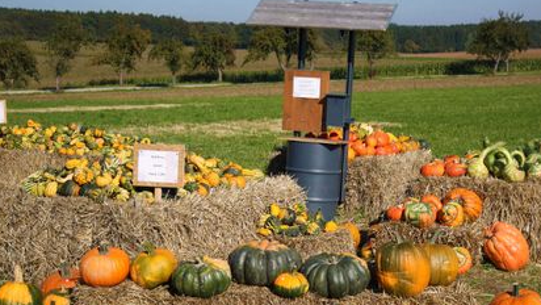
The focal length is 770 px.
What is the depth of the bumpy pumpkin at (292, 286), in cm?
664.1
